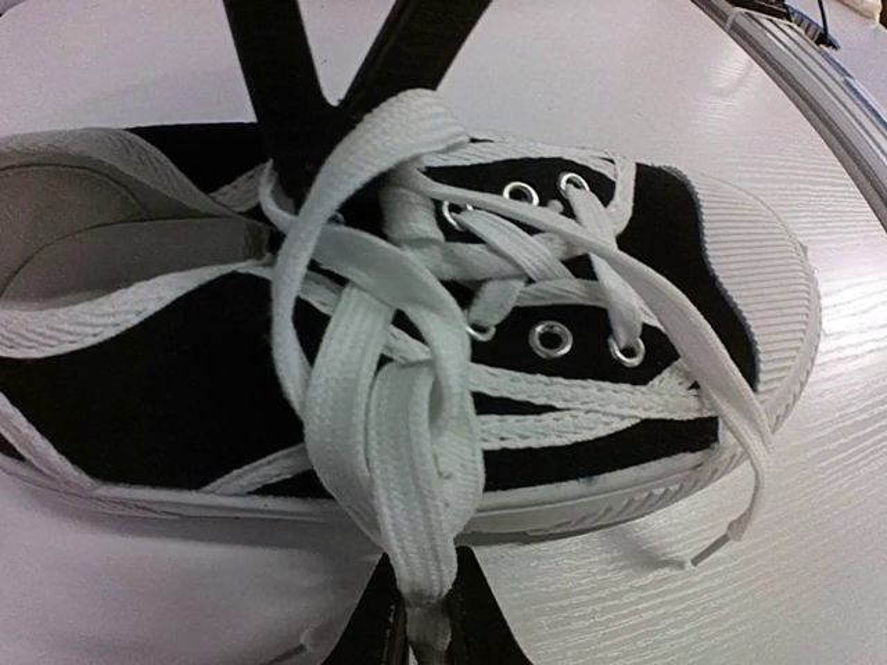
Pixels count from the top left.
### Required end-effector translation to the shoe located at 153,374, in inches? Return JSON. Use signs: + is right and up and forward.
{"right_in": -1.7, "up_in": 2.1, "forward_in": -0.3}

